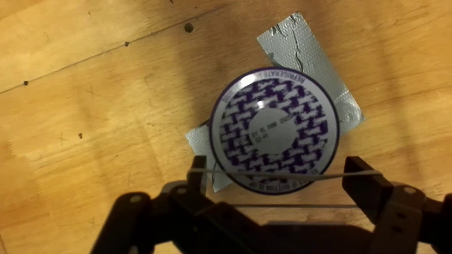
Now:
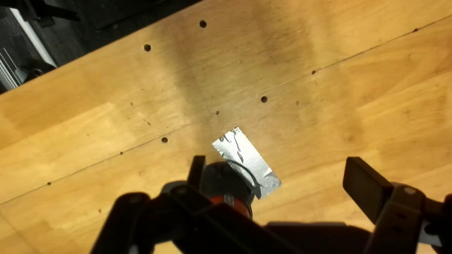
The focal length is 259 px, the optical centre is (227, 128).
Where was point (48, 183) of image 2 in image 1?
[25, 83]
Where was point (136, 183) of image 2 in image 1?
[139, 95]
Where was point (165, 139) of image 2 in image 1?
[189, 27]
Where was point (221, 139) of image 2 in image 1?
[271, 31]
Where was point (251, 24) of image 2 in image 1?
out of view
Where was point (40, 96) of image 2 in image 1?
out of view
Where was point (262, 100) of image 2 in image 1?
out of view
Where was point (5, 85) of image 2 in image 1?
hidden
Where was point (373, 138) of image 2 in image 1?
out of view
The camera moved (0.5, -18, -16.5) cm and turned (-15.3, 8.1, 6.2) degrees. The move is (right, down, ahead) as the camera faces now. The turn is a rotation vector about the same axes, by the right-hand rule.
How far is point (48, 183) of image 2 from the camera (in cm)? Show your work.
Same point in image 1: (25, 83)
Lens distortion: small
Corrected for the turn = (25, 83) rotated by (15.3, -8.1, -6.2) degrees = (-72, 24)
Parallax in y = 24 - 183 = -159 px
Pixels from centre = 24 - 128 = -104 px
Depth = (focal length · move down - pixels from centre · move ahead) / parallax = (259 · (-18) - (-104) · (-16.5)) / (-159) = (-4662 - 1716) / (-159) = -6378 / (-159) = 40.1 cm
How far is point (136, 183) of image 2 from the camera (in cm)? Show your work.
Same point in image 1: (139, 95)
Lens distortion: small
Corrected for the turn = (139, 95) rotated by (15.3, -8.1, -6.2) degrees = (80, 29)
Parallax in y = 29 - 183 = -154 px
Pixels from centre = 29 - 128 = -99 px
Depth = (focal length · move down - pixels from centre · move ahead) / parallax = (259 · (-18) - (-99) · (-16.5)) / (-154) = (-4662 - 1633.5) / (-154) = -6295.5 / (-154) = 40.9 cm
